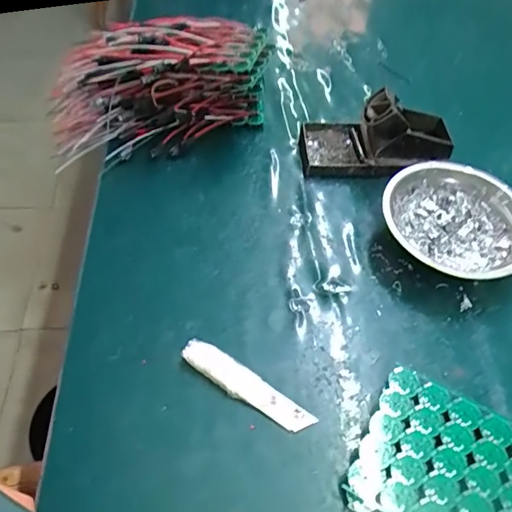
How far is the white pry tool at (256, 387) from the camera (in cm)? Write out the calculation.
Edge pixels: (186, 345), (305, 428)
Real span across the line of sight ≈ 10.6 cm
Span in the image = √((305 - 186)² + (428 - 345)²) = 145 px
Focal length ≈ 470 px
Distance from the camera = focal length × real span / span in the image = 470 × 10.6 / 145 = 34.4 cm
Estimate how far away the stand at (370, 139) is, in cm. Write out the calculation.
Edge pixels: (301, 160), (443, 119)
Real span across the line of sight ≈ 14.8 cm
Span in the image = √((443 - 301)² + (160 - 119)²) = 148 px
Distance from the camera = focal length × real span / span in the image = 470 × 14.8 / 148 = 47.0 cm
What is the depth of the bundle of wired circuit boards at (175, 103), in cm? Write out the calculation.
Edge pixels: (51, 103), (263, 76)
Real span across the line of sight ≈ 21.7 cm
Span in the image = √((263 - 51)² + (103 - 76)²) = 214 px
Distance from the camera = focal length × real span / span in the image = 470 × 21.7 / 214 = 47.7 cm
